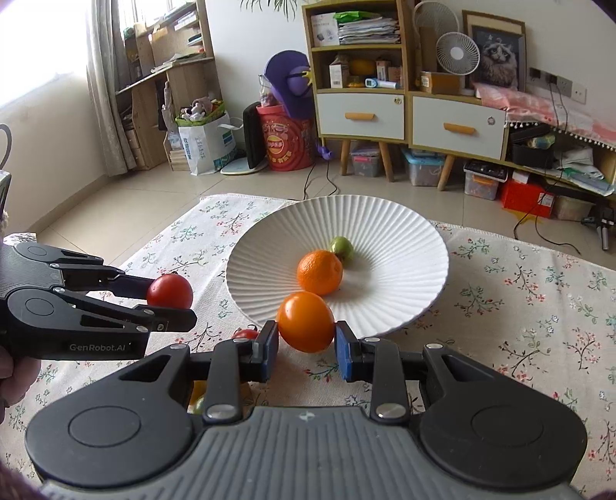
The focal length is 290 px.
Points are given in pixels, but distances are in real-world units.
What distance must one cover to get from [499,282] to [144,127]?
7.332ft

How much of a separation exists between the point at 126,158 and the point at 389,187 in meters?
1.877

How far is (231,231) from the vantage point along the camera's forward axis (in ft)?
1.281

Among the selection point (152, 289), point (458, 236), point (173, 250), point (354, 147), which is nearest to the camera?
point (152, 289)

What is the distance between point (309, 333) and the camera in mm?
136

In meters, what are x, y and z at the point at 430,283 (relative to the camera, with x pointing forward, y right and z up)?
(0.217, 0.102, -0.018)

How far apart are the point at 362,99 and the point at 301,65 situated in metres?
0.376

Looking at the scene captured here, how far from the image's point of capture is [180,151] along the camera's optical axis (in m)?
1.571

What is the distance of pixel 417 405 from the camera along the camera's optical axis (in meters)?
0.171

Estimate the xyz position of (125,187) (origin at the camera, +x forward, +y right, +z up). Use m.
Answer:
(1.675, -1.260, 0.514)

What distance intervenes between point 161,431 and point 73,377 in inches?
11.72

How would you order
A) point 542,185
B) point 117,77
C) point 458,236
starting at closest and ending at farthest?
point 458,236
point 542,185
point 117,77

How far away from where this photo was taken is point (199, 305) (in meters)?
0.285

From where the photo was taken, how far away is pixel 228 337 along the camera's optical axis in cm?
25.0

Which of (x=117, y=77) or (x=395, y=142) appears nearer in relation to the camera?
(x=395, y=142)

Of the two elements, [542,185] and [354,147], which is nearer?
[542,185]

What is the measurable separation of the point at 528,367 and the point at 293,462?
0.238 m

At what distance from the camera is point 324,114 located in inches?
41.40

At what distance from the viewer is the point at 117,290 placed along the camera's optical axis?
18.6cm

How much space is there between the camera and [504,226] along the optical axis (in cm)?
83.4

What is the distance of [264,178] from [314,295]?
1.272 metres

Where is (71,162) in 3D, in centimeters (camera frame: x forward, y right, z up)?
(151.6, -175.0, 74.1)

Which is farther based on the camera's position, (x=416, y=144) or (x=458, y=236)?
(x=416, y=144)
